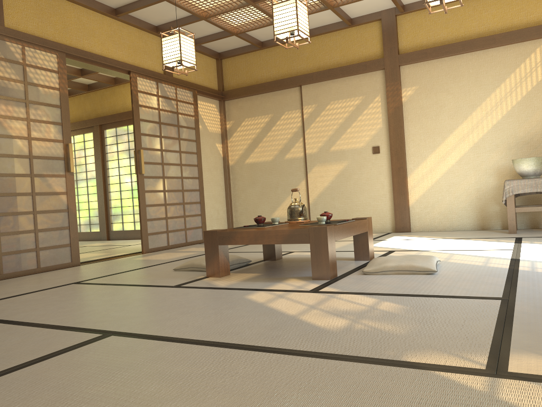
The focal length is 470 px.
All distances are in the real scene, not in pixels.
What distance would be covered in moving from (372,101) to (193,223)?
9.97 ft

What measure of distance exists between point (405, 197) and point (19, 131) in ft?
15.1

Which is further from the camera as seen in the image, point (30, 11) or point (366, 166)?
point (366, 166)

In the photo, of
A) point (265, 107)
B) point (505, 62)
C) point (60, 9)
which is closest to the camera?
point (60, 9)

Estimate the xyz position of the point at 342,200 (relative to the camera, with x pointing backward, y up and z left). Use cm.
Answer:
(-677, 5, -103)

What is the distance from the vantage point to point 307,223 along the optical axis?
150 inches

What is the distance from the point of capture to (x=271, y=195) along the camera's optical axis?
24.1ft

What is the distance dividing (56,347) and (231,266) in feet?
6.81

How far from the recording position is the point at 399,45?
6289mm

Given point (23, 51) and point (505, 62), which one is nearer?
point (23, 51)

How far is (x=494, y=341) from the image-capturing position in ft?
5.37

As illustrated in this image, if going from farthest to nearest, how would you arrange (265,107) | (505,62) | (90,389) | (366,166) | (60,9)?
(265,107)
(366,166)
(505,62)
(60,9)
(90,389)

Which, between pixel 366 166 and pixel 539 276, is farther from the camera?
pixel 366 166

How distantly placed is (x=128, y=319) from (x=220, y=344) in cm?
72

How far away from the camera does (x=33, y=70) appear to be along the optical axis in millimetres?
4653

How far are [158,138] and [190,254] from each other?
5.84 feet

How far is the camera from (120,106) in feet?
28.8

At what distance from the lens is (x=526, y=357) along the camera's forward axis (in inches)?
57.7

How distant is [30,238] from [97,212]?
4.84m

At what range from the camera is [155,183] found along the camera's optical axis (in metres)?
6.09

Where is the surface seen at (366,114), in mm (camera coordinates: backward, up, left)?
(-6551, 1237, -1326)

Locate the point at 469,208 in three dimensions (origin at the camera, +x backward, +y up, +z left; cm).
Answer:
(-595, -6, -251)

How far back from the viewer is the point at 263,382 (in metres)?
1.41
